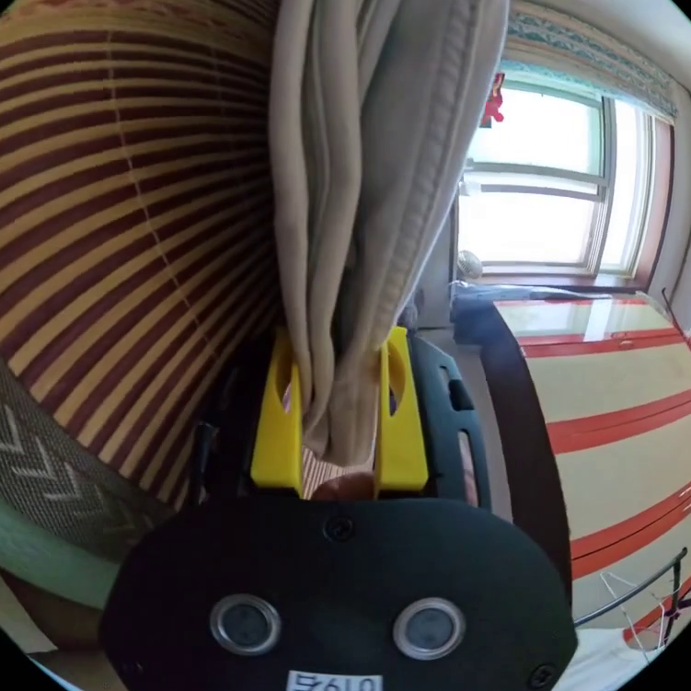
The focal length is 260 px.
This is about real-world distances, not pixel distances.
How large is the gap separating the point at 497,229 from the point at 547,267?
81.8cm

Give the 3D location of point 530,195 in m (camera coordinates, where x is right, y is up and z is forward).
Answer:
(1.828, 1.439, 1.883)

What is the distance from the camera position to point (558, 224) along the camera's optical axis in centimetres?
199.2

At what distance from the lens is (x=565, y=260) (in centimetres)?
223.8

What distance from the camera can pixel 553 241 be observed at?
2137 mm

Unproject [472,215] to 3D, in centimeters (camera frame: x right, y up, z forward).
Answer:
(125.7, 126.0, 216.8)

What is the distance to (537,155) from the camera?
1.584 meters

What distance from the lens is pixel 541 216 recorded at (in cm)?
199.5

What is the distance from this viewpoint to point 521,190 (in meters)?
1.859

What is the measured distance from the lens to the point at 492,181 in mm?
1872

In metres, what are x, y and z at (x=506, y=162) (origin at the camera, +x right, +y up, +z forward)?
(1.485, 1.645, 1.720)

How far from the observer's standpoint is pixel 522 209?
200.8 cm

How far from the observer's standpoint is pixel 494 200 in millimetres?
2020

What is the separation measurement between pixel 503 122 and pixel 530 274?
162.5 cm
